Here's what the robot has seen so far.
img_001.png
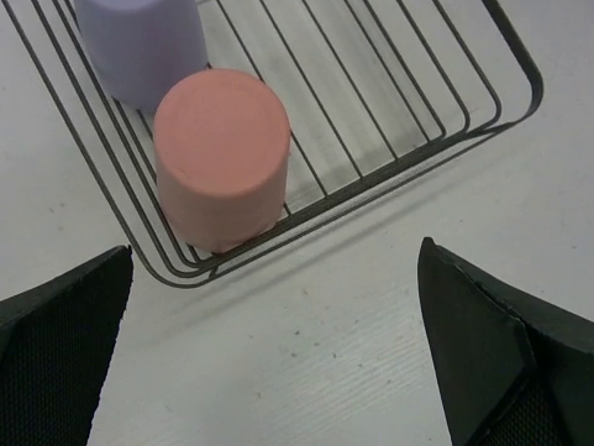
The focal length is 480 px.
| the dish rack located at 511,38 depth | 28.3 cm |
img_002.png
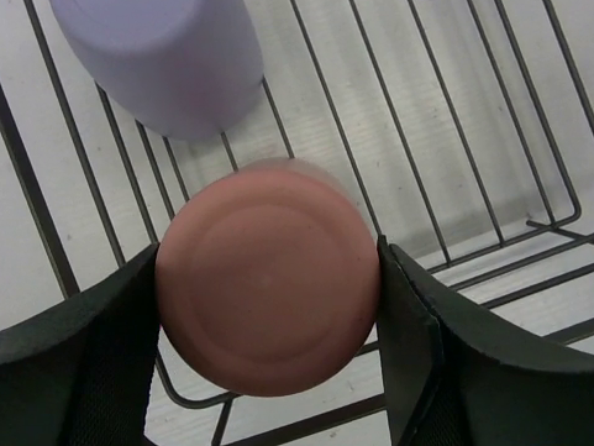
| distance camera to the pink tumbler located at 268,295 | 12.2 cm |
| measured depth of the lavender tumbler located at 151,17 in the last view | 14.8 cm |
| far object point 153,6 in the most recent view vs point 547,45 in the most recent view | point 547,45 in the most recent view |
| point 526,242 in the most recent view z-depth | 28.0 cm |
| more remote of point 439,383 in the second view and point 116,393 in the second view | point 116,393 in the second view |
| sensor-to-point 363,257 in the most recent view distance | 12.4 cm |
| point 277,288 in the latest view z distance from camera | 12.2 cm |
